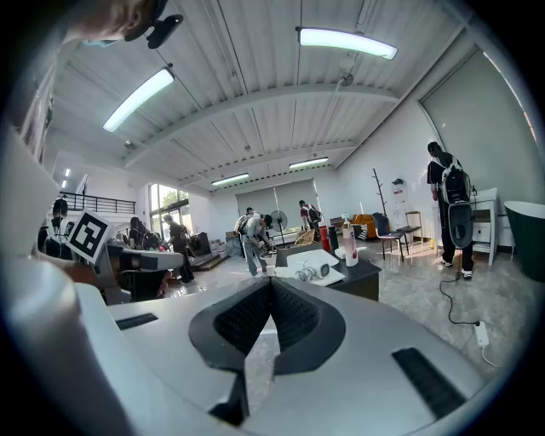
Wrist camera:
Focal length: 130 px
1. If you stretched a string from the spot at [284, 135] straight to the bag at [293, 260], how long would it be, in cm? Digits only.
288
2. What distance is the spot at [363, 178] from the camera at, in cm? Digits only.
346
3. What's the camera's distance to the bag at [293, 260], in cm? Digits only.
93
4. I want to know how far the hair dryer at [313, 271] is from the camera. Give it in cm. Digits only.
53
5. For this image, determine the depth of the spot at [326, 122]. Give it in cm. Digits only.
236
6. What's the range from the camera to the spot at [275, 129], in cm? Digits only.
249
7. Where along the depth axis is the spot at [185, 201], counting from the camera, in cm? Digits only.
472
